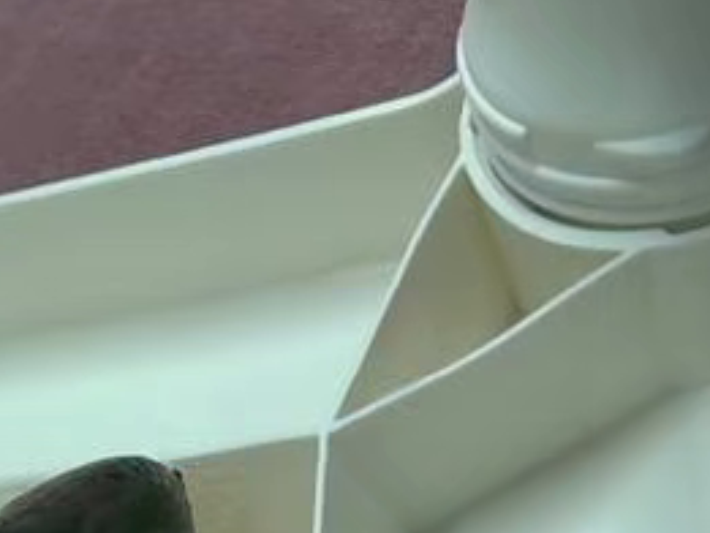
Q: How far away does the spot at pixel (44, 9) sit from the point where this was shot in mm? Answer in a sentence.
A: It's about 327 mm away.
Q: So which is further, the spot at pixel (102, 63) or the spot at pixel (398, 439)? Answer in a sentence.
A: The spot at pixel (102, 63) is the more distant one.
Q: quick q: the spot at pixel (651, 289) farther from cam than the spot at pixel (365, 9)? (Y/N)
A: N
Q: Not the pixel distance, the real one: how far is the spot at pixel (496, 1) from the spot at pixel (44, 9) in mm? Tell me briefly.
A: Roughly 218 mm.
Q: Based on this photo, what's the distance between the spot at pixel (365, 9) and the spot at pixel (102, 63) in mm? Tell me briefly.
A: Around 74 mm, point to point.
